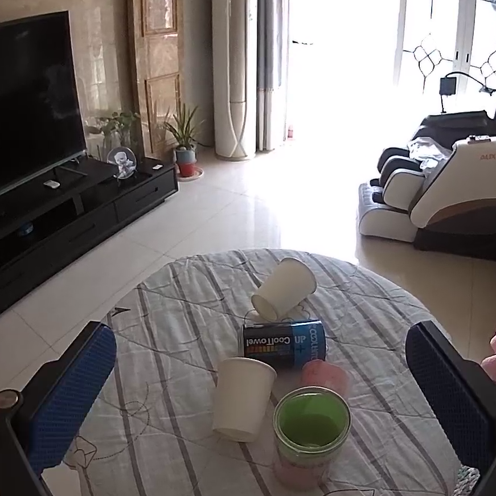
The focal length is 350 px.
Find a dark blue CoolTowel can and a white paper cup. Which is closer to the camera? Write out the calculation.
Dark blue CoolTowel can: at (285, 343), depth ≈ 42.5 cm
White paper cup: at (285, 287), depth ≈ 51.8 cm
Comparison: 42.5 < 51.8
Closer to the camera: dark blue CoolTowel can
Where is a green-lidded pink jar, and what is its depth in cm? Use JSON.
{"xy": [310, 434], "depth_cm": 30.3}
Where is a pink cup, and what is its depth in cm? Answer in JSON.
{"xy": [326, 373], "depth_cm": 37.8}
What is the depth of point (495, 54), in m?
2.014
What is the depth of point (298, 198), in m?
2.354
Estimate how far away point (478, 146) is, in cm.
142.9
